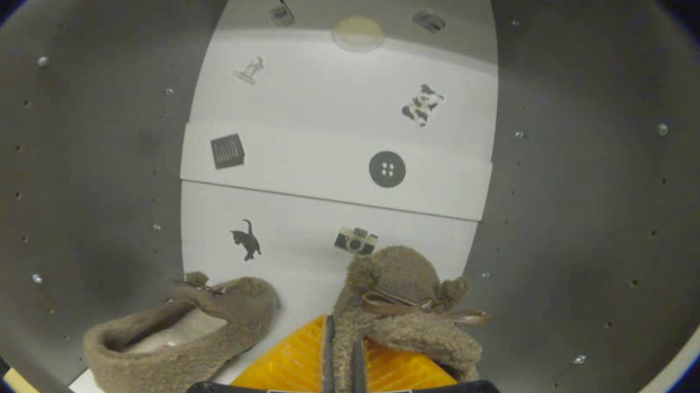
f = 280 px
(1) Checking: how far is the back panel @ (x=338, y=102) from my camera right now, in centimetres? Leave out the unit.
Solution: 27.8
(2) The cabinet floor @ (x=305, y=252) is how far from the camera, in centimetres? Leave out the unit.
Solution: 29.7
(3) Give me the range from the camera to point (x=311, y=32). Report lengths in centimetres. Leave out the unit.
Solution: 26.7
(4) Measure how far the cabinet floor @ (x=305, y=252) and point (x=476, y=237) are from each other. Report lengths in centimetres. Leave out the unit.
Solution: 19.3
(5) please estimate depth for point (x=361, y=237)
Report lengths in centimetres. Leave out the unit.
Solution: 29.5
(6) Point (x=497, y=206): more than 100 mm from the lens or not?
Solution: yes
